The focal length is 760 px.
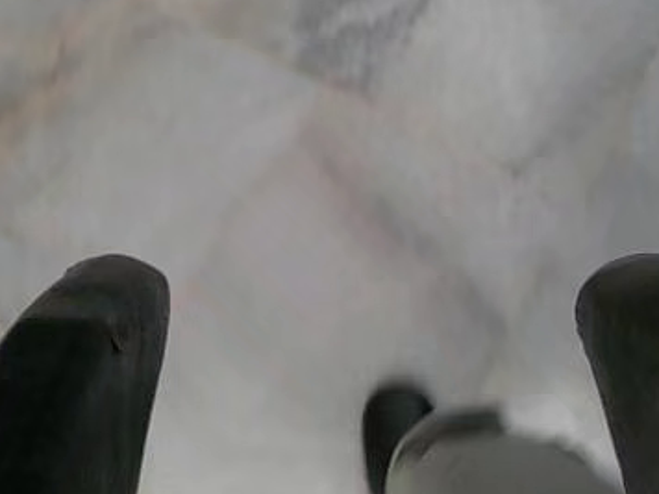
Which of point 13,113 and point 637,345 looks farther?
point 13,113

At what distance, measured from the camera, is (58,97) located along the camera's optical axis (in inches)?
25.78

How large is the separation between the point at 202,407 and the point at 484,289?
262 mm

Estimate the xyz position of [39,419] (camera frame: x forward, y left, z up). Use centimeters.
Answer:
(6.5, 2.5, -1.5)

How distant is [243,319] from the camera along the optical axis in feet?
2.134

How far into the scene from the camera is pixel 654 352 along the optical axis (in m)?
0.082

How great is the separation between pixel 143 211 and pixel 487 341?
31.7 centimetres

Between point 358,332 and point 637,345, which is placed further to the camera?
point 358,332

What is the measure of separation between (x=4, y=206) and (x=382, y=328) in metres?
0.345

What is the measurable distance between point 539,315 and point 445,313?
0.081 m

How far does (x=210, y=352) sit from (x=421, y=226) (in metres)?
0.211

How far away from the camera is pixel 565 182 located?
2.128ft

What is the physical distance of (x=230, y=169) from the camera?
652 millimetres

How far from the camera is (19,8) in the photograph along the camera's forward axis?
2.156ft

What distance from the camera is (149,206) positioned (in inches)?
25.71

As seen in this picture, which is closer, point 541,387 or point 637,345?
point 637,345

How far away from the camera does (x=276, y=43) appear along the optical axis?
0.653m

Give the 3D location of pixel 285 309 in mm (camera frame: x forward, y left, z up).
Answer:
(650, 37, -54)

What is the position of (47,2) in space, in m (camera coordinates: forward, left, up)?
(0.656, 0.247, 0.214)

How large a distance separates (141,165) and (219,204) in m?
0.076

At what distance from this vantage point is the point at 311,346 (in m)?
0.649
